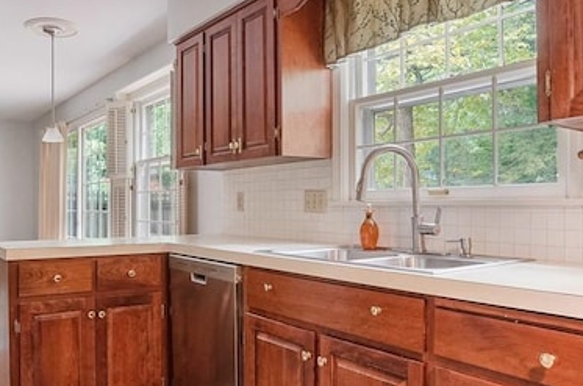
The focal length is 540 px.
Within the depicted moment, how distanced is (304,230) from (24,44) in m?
2.96

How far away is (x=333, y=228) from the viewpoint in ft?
8.78

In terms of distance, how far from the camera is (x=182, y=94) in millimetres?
3204

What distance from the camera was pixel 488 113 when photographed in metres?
2.18

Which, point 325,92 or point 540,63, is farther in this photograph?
point 325,92

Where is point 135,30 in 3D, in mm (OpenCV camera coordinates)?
(-1168, -1211, 3966)

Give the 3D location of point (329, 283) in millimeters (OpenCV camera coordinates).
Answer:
(121, 301, 1815)

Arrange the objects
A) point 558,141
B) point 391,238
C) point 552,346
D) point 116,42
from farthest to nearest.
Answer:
point 116,42
point 391,238
point 558,141
point 552,346

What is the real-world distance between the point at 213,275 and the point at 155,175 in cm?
241

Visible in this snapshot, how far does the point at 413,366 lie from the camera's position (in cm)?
154

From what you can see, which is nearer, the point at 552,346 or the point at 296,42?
the point at 552,346

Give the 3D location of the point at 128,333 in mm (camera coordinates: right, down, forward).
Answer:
(-807, 697, 2612)

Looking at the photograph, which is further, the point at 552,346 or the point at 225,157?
the point at 225,157

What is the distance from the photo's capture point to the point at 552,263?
1.80 metres

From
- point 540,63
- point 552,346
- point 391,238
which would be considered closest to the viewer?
point 552,346

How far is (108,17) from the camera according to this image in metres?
3.67

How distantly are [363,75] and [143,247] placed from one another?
4.49 ft

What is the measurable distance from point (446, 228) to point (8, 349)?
6.49ft

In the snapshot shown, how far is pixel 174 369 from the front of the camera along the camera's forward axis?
269cm

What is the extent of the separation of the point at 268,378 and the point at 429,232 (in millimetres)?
831

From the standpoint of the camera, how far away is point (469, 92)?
2235 millimetres

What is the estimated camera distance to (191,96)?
3.12m

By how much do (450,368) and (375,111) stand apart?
141cm
